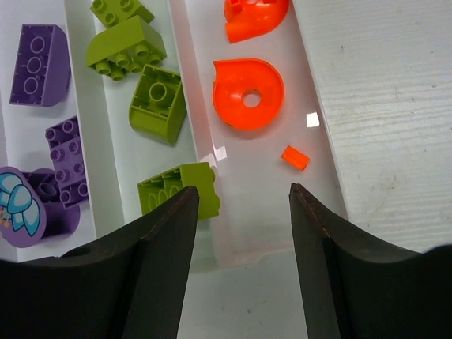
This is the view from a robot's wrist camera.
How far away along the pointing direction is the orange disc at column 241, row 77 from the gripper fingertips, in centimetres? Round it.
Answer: Roughly 9 cm
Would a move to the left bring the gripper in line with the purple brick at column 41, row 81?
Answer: Yes
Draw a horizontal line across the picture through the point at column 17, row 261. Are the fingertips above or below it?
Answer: Above
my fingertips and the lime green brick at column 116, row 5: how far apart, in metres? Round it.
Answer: Roughly 0.18 m
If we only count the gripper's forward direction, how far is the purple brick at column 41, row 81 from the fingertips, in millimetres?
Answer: Roughly 112 mm
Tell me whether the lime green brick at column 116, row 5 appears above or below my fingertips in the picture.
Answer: Above
